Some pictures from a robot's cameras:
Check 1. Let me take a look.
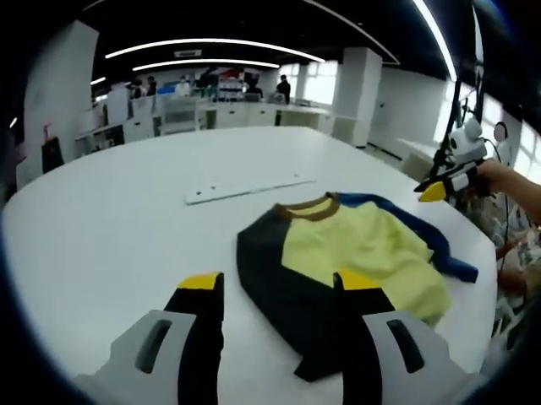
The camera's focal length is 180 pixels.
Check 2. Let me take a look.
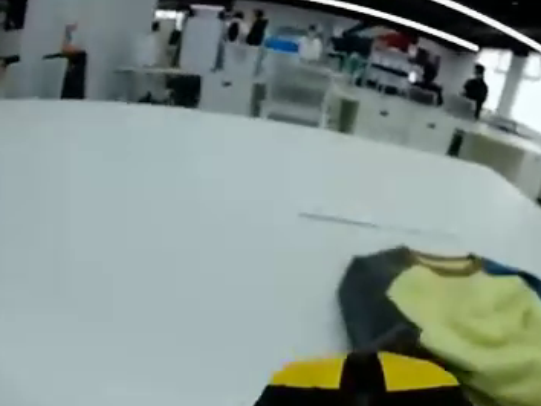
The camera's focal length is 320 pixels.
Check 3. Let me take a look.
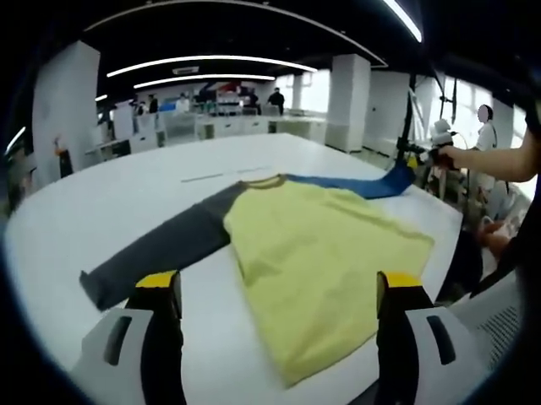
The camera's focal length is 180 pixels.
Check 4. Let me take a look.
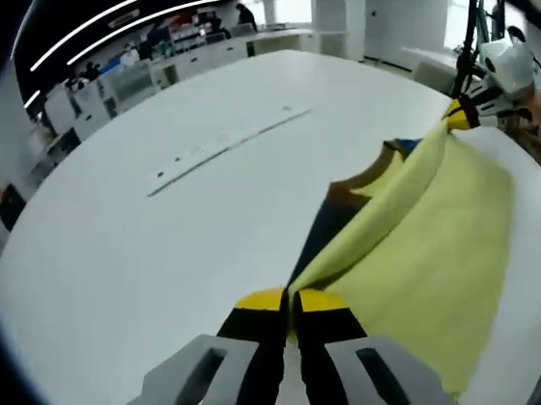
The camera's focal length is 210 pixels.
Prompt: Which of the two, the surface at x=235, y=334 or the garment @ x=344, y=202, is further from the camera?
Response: the garment @ x=344, y=202

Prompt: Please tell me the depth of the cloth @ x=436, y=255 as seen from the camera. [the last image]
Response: 0.13 metres

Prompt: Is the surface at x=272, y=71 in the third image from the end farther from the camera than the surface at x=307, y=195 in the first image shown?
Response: yep

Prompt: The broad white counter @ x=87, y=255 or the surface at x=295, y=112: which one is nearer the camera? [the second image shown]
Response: the broad white counter @ x=87, y=255

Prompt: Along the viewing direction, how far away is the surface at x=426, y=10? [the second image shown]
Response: 4.82 metres

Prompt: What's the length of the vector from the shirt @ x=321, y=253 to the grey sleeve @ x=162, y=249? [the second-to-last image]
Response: 0.26 metres

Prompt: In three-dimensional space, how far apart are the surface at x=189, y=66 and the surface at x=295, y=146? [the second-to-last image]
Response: 5.77 metres

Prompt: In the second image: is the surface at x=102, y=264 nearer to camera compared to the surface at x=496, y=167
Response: yep

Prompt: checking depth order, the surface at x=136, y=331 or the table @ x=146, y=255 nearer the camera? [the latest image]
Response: the surface at x=136, y=331

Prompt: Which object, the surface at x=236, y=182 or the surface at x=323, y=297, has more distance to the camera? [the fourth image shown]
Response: the surface at x=236, y=182

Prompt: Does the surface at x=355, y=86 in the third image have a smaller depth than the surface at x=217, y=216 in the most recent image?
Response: nope

